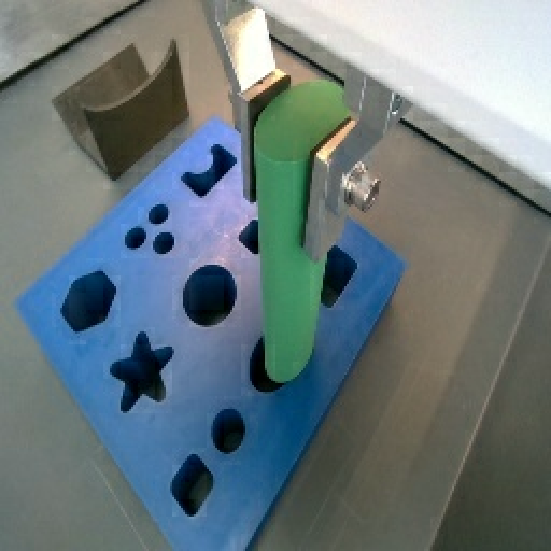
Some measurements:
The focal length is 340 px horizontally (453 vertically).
Input: Depth of pixel <212, 87> from the viewer, in centimeters? Format: JSON
Output: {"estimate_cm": 45.7}
Input: Is the distance from the camera to pixel <397, 515> greater than the distance to pixel <177, 160>? Format: JSON
Output: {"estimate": false}
Input: Is it more than 10 cm from the camera to pixel <515, 291>? Format: JSON
Output: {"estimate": true}
Input: How much distance lies between pixel <177, 160> and pixel <515, 291>, point to point, in centimeters? Format: JSON
Output: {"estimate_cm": 34.1}
Input: Tell me the distance between the camera and pixel <532, 330>. Use centimeters. Format: JSON
Output: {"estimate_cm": 28.5}
Input: Find the distance between pixel <18, 410> and the camera. Use centimeters. Format: JSON
Output: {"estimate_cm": 28.1}
Input: Distance of pixel <390, 31> from the lens, in centimeters? Format: JSON
Output: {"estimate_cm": 7.2}
